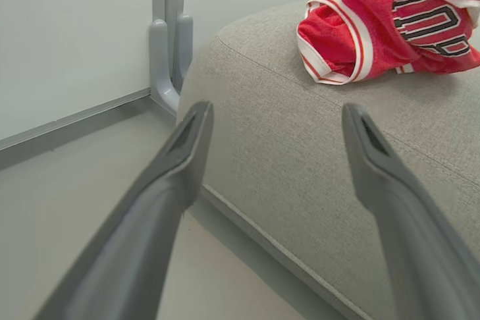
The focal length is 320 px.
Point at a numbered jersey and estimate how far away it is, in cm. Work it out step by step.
Position in the image: (376, 28)
Edges: (297, 32), (468, 14)
Size in the image = sqrt((468 - 297)^2 + (32 - 14)^2) = 172 px
True size ≈ 17.3 cm
Depth = focal length * true size / size in the image = 320 * 17.3 / 172 = 32.2 cm
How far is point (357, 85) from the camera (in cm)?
36.8
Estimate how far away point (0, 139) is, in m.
0.56
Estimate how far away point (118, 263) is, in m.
0.06
